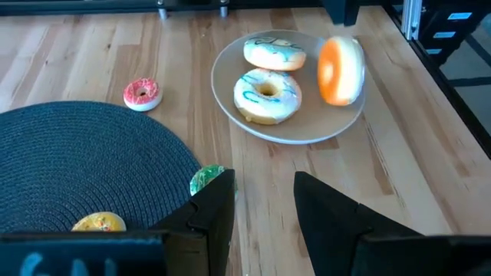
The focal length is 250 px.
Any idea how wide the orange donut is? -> about 5.6cm
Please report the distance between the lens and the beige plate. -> about 31.5cm
